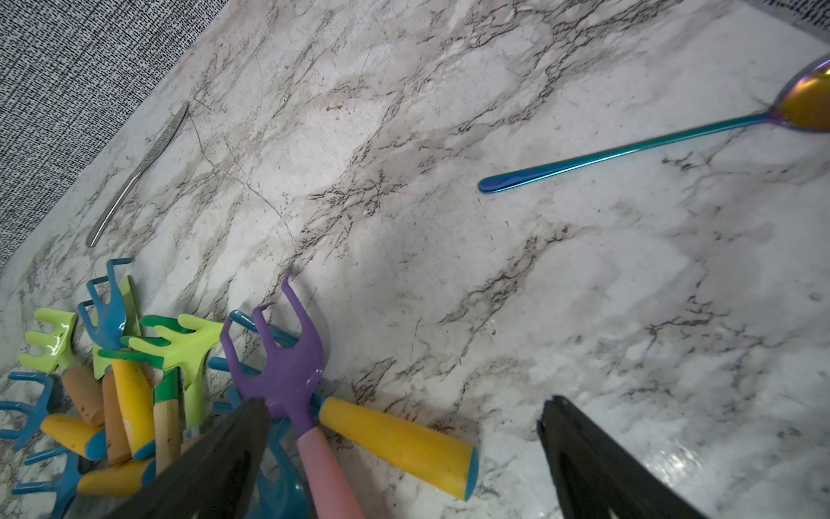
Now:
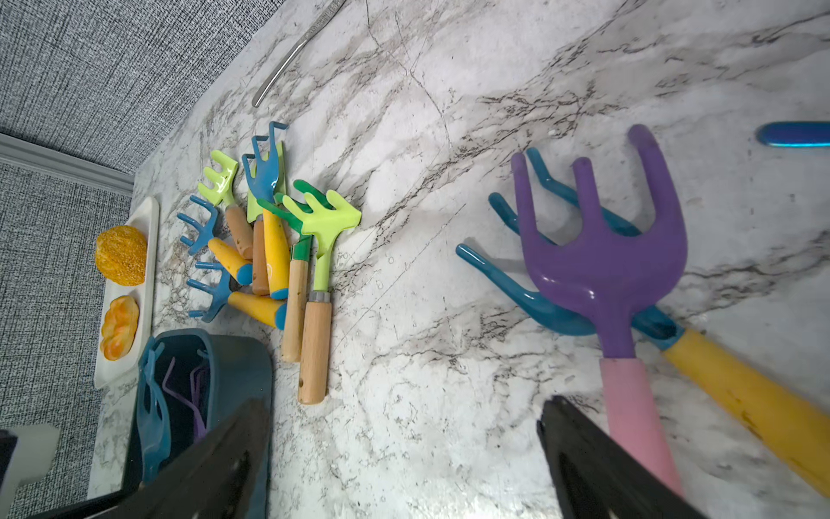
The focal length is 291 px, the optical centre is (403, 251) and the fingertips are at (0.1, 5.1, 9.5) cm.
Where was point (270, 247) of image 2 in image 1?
[126, 399]
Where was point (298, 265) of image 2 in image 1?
[164, 407]
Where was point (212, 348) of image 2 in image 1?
out of view
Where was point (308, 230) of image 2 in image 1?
[172, 363]
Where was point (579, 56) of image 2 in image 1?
[368, 154]
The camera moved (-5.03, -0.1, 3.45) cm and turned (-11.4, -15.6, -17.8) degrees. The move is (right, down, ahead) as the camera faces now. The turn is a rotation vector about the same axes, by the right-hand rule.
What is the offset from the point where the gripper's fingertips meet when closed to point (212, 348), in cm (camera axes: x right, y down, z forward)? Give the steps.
Match in image 1: out of view, so can't triangulate
Depth ≈ 27.0 cm
Right of the camera ≈ -17.7 cm
Down from the camera ≈ 8.4 cm
From the fingertips = (right, down, depth) − fingertips = (-17.7, 8.4, 27.0) − (0.1, 5.1, 9.5) = (-17.8, 3.3, 17.5) cm
Between the fingers? no
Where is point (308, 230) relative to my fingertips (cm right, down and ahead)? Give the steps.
Match in image 1: (172, 363)
Lens distortion: small
Without the rotation = (172, 363) rotated by (11.4, 15.6, 17.8) degrees = (274, 239)
Parallax in x = 274 − 308 = -34 px
Pixels from centre = 274 − 403 = -129 px
Depth = (focal length × move right − pixels from centre × move ahead) ÷ parallax = (291 × (-5.03) − (-129) × 3.45) ÷ (-34) = (-1463.73 − (-445.05)) ÷ (-34) = -1018.68 ÷ (-34) = 30.0 cm
Right of the camera = (x − centre x) × depth ÷ focal length = (308 − 403) × 30.0 ÷ 291 = -9.8 cm
Down from the camera = (y − centre y) × depth ÷ focal length = (230 − 251) × 30.0 ÷ 291 = -2.2 cm
From the fingertips = (right, down, depth) − fingertips = (-9.8, -2.2, 30.0) − (0.1, 5.1, 9.5) = (-9.9, -7.3, 20.5) cm
Between the fingers? no
